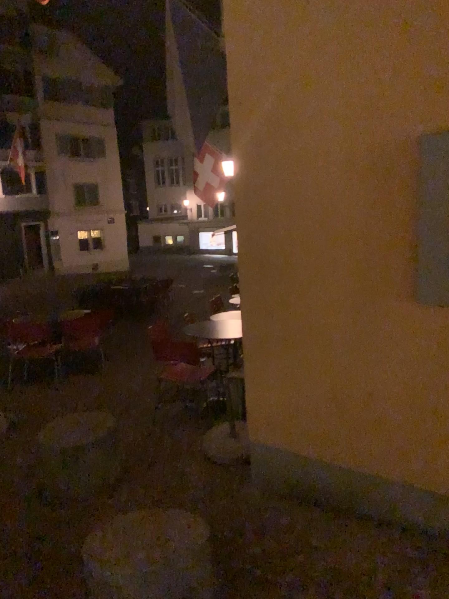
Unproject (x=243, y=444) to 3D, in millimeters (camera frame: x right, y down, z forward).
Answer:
(134, 1034, 3377)

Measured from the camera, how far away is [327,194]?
7.65ft

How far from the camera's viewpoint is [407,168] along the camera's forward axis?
2.10 m

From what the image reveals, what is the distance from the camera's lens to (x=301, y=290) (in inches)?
98.6

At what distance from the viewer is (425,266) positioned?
2115 millimetres

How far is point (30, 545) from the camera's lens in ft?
8.65

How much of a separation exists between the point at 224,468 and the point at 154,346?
3.74 feet

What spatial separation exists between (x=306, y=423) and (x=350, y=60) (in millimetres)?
1773

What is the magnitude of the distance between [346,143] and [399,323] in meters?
0.85

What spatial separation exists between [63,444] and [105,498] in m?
0.42

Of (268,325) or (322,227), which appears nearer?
(322,227)

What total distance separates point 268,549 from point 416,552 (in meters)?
0.67

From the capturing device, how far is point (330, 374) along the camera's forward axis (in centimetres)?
250

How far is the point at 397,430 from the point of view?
2.34 metres

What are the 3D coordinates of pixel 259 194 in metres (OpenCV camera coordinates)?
(0.19, -0.51, 2.55)

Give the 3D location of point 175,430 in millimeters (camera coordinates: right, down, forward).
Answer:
(-407, 1164, 4188)

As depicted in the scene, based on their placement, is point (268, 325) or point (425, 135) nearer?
point (425, 135)

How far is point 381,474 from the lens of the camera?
2.42 meters

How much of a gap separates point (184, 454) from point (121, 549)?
1.82 metres

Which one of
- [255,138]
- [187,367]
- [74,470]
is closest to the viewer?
[255,138]

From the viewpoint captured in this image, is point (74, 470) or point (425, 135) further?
point (74, 470)

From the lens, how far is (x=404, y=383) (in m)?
2.28

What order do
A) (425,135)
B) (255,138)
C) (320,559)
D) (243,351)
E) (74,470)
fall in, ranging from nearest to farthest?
1. (425,135)
2. (320,559)
3. (255,138)
4. (243,351)
5. (74,470)
